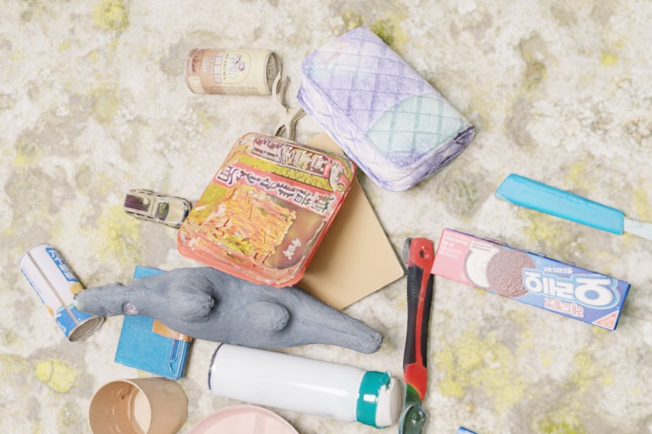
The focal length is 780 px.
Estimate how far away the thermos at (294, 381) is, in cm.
91.8
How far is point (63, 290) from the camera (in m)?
1.014
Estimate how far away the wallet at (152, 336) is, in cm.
100.2
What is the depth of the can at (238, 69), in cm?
100.3
